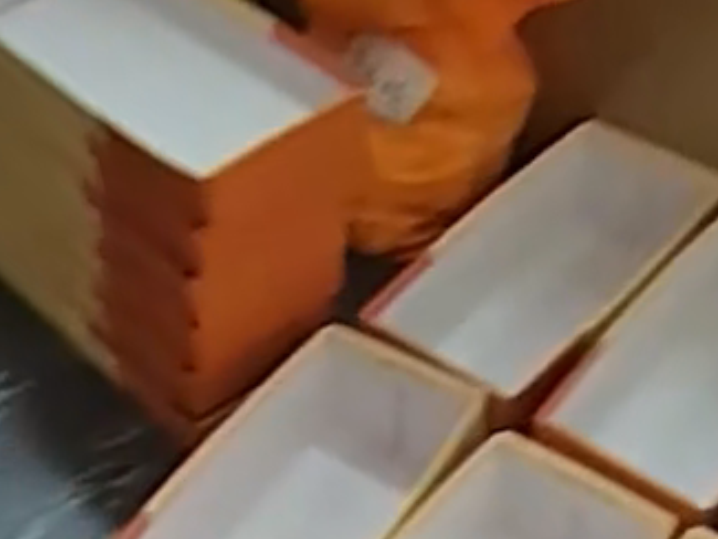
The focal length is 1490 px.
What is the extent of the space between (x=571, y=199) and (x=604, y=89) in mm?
132

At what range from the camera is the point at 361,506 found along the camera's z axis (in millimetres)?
1039

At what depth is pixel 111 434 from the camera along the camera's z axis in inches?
41.45

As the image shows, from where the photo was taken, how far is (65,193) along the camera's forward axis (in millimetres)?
995

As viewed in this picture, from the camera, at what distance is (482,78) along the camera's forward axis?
3.673 feet

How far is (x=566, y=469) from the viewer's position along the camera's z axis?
90.9cm

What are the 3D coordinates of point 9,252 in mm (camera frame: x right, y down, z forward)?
(-260, -12, 1106)

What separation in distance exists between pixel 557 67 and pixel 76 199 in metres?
0.428

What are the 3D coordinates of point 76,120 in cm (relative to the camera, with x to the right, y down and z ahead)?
(-17.4, -9.1, 91.8)

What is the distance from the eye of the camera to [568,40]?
1.203m

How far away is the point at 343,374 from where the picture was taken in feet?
3.264

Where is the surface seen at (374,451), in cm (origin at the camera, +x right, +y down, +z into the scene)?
(1.0, 12.6, 102.6)

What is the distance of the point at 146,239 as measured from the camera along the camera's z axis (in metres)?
0.922

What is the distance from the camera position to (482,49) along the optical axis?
3.666ft

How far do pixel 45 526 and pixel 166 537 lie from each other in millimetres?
145

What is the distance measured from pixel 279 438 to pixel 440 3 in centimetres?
33.6
